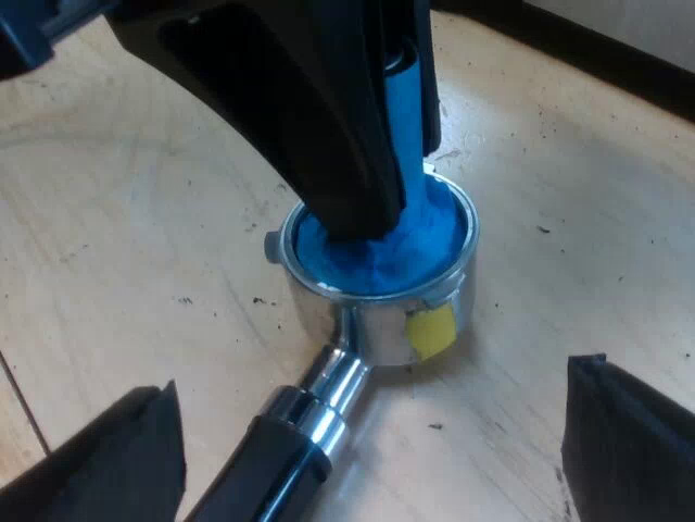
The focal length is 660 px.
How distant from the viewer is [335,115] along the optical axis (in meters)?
0.14

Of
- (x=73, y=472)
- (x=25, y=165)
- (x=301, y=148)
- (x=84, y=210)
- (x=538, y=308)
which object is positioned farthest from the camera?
(x=25, y=165)

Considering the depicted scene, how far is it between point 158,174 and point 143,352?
9.2 centimetres

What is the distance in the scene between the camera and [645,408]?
85 millimetres

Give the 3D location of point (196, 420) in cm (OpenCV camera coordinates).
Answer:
(-5.1, 4.7, 21.2)

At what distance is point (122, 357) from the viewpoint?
23.1 cm

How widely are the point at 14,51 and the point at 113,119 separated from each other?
0.739ft

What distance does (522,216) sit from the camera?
247 millimetres

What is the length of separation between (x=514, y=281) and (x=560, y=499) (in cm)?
7.6

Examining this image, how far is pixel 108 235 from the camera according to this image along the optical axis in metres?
0.27

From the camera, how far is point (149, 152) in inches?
11.78

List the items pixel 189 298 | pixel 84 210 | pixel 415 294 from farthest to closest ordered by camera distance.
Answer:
pixel 84 210
pixel 189 298
pixel 415 294

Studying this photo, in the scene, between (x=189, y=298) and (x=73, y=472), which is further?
(x=189, y=298)

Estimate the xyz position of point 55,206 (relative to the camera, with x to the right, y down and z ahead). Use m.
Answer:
(-0.128, -0.028, 0.285)

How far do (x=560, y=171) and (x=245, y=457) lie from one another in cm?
16.4

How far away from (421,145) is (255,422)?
0.289 ft

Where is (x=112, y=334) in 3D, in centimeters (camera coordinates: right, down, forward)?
(-8.7, 2.2, 23.8)

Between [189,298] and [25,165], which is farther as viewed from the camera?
[25,165]

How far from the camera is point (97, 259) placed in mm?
262

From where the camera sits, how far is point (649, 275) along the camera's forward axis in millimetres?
223

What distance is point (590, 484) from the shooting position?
0.10 m

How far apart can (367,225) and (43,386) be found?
0.13 m

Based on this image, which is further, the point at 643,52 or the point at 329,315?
the point at 643,52
